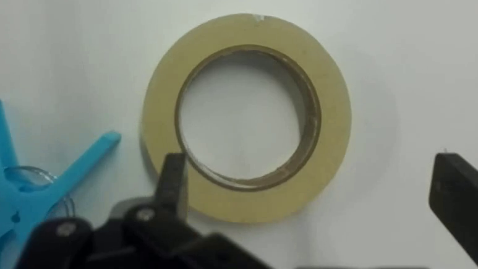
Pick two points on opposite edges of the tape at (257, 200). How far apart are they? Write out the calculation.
Real span ≈ 11.5 cm
Edge pixels: (174, 44), (321, 190)
Span in the image = √((321 - 174)² + (190 - 44)²) = 207 px
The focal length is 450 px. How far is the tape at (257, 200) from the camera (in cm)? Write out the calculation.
Depth = focal length × real span / span in the image = 450 × 11.5 / 207 = 25.0 cm
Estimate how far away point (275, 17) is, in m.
0.247
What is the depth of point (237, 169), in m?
0.270
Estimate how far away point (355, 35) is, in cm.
26.9
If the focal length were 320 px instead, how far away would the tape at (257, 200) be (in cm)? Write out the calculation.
Depth = focal length × real span / span in the image = 320 × 11.5 / 207 = 17.8 cm
